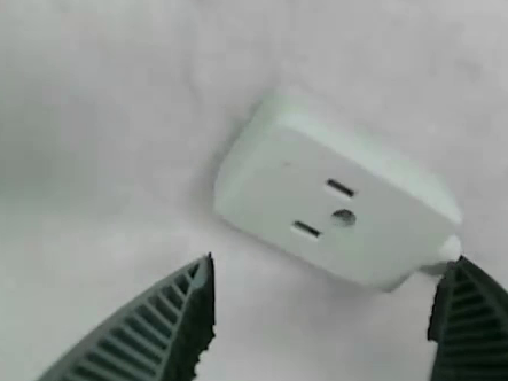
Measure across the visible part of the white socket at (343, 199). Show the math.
True size ≈ 3.5 cm
Edges: (307, 262), (377, 143)
Size in the image = √((377 − 307)² + (262 − 143)²) = 138 px
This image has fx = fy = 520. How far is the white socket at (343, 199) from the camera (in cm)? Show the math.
Distance = focal length × true size ÷ size in the image = 520 × 3.5 ÷ 138 = 13.2 cm
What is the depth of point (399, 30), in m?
0.109
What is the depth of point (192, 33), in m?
0.110
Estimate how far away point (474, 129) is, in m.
0.120
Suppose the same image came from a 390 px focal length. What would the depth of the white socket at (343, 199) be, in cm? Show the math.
Distance = focal length × true size ÷ size in the image = 390 × 3.5 ÷ 138 = 9.9 cm
